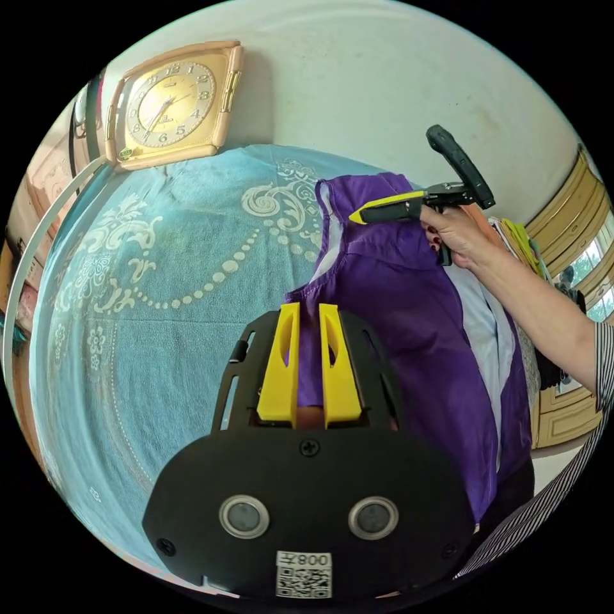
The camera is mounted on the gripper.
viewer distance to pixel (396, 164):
20 in
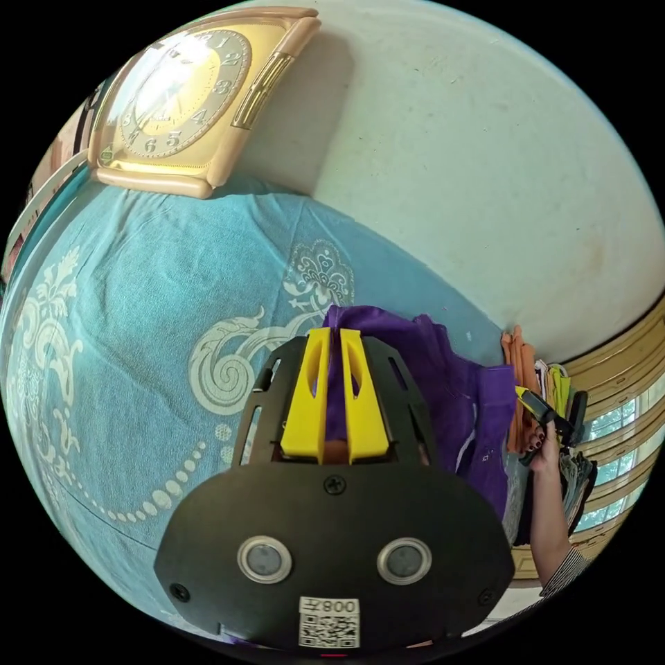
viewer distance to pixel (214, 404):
6 in
